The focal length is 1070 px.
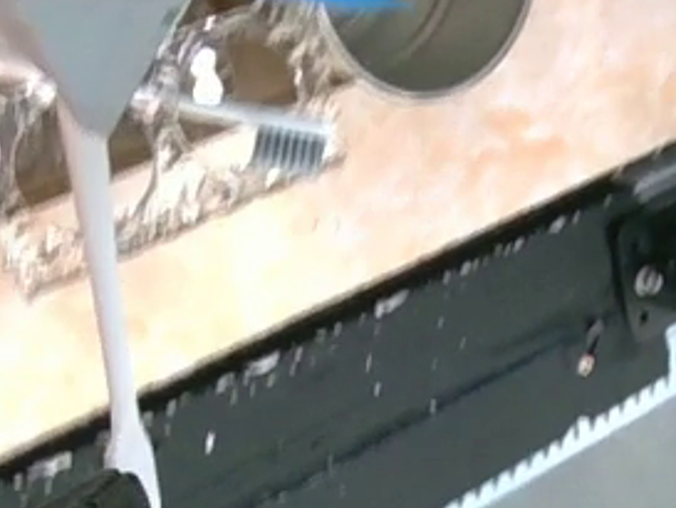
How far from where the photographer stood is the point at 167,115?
295mm

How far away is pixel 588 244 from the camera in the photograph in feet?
1.703

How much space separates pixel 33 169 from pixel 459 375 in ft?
0.864

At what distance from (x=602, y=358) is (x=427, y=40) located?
0.244 m

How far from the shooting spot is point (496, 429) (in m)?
0.518

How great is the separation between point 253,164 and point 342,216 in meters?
0.149

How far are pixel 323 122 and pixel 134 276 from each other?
0.459 feet

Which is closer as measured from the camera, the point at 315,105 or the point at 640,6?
the point at 315,105

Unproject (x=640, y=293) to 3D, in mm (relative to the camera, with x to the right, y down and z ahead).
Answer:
(154, 20, 534)

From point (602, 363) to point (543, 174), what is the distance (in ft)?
0.359

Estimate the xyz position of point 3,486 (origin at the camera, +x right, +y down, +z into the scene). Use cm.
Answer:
(-12.5, 8.8, 41.1)

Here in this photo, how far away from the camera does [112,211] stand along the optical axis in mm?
293

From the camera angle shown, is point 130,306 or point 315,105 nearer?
point 315,105

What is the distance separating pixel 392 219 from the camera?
0.464 meters

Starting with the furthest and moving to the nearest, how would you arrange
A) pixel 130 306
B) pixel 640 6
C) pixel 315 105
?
1. pixel 640 6
2. pixel 130 306
3. pixel 315 105

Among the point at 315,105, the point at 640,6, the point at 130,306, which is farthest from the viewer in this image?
the point at 640,6

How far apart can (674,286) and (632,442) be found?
9.1 cm

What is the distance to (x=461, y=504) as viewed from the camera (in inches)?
20.45

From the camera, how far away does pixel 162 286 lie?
16.59 inches

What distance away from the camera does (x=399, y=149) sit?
0.457 m

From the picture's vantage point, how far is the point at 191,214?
30.4 centimetres

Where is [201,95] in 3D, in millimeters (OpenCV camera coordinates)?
(-35, -42, 297)
